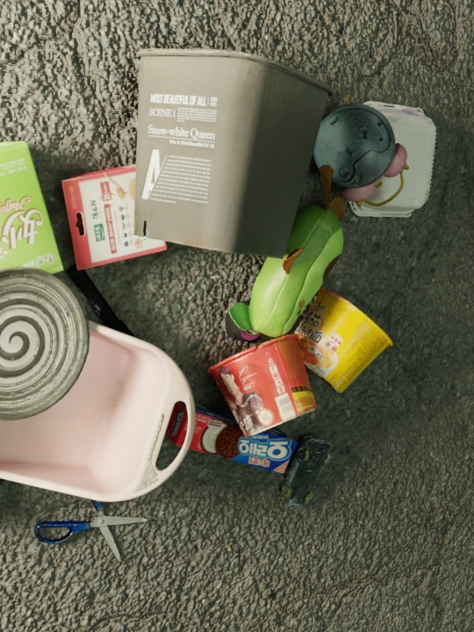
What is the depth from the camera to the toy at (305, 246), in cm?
110.9
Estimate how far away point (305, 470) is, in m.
1.264
